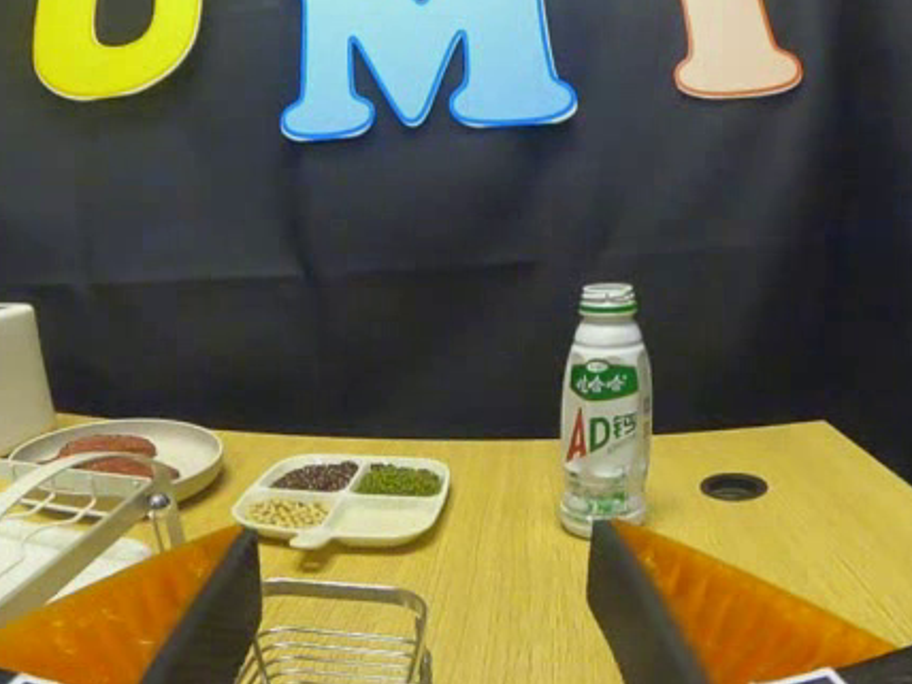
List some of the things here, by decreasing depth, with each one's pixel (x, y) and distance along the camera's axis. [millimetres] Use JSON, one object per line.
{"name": "white divided plate", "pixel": [192, 452], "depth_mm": 604}
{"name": "white divided plate", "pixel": [393, 520], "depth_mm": 464}
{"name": "white green bottle", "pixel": [606, 399], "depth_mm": 430}

